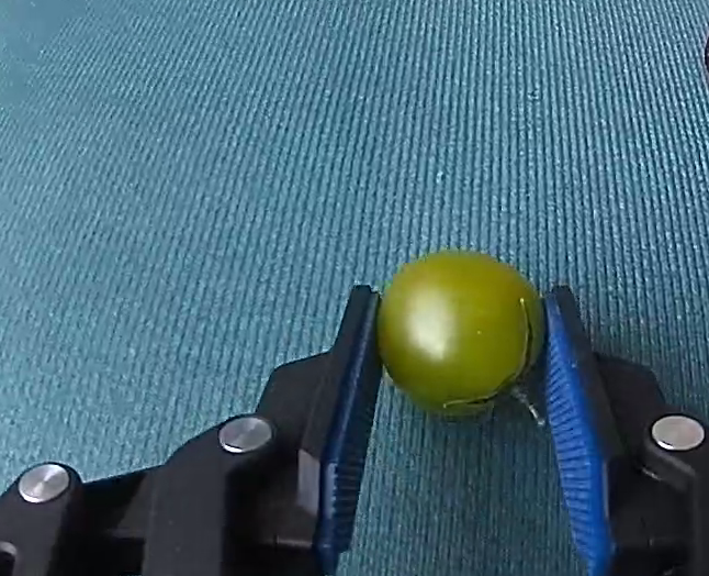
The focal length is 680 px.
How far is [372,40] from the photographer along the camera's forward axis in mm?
189

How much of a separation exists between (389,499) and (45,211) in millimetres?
110

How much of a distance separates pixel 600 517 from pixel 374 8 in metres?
0.170

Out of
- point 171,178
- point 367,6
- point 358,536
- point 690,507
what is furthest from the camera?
point 367,6

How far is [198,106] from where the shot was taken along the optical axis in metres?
0.179

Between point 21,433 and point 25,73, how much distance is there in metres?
0.116

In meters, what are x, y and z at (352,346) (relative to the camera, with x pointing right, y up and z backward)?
(0.000, -0.009, -0.102)

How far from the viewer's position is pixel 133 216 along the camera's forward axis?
16.2 centimetres

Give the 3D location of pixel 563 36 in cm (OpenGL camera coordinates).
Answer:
(6.3, 7.5, -18.6)

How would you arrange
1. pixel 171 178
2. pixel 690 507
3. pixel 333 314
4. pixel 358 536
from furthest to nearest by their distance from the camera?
pixel 171 178 → pixel 333 314 → pixel 358 536 → pixel 690 507

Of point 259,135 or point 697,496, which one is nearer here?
point 697,496

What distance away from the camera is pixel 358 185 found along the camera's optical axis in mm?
163

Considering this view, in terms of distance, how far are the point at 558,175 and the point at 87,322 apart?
0.391 feet

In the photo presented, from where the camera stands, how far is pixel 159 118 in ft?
0.582

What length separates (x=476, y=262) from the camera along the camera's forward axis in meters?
0.114

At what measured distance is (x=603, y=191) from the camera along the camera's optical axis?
159mm

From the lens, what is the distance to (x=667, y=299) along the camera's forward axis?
143 mm

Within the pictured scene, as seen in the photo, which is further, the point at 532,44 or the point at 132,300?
the point at 532,44

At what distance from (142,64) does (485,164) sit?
4.20 inches

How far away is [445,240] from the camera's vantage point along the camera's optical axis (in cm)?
15.5

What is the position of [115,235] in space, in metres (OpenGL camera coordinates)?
(-0.059, 0.011, -0.159)
